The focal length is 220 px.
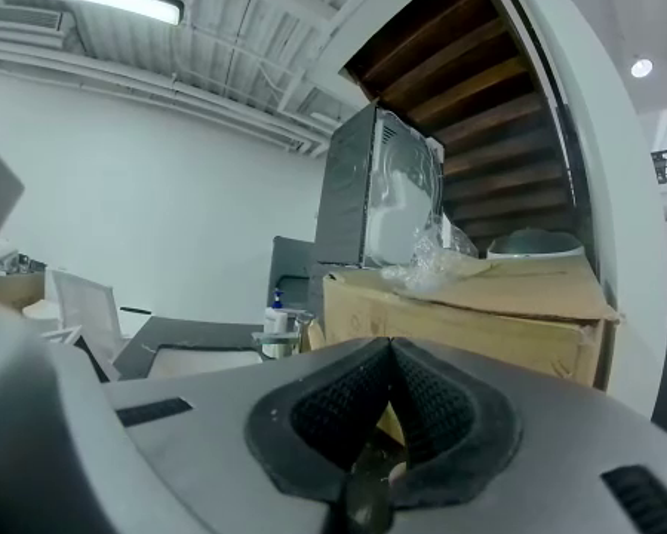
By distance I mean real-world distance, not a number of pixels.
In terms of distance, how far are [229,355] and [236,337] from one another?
14.1 cm

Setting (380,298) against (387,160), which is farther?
(387,160)

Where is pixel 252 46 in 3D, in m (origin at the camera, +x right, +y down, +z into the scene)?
(-0.853, -1.868, 1.442)

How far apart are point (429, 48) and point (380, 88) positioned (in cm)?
58.3

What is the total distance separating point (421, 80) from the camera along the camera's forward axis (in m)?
1.185

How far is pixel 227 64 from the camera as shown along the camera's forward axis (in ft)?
5.521

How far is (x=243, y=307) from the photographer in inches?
98.24

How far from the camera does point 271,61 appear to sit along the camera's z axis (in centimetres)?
146.3

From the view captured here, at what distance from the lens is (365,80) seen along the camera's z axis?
4.827 feet

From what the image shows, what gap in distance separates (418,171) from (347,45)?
112.1cm

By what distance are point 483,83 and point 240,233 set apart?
2.617m

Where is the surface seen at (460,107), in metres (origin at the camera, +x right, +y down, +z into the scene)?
(0.866, -1.143, 1.173)

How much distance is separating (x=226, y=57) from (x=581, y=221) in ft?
11.609

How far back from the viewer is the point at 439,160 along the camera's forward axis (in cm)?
112.6

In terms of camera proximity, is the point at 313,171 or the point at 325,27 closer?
the point at 325,27

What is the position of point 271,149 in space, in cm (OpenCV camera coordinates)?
(-81.3, -140.8, 256.1)

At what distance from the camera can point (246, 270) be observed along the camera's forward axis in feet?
8.224

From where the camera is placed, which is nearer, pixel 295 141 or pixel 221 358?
pixel 221 358

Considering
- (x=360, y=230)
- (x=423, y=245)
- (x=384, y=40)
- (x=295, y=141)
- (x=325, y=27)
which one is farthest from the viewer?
(x=295, y=141)

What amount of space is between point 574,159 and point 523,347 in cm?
210.1

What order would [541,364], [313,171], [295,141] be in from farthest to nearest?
[313,171]
[295,141]
[541,364]

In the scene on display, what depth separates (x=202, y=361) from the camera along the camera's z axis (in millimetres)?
613

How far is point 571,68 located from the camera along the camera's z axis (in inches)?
7.32
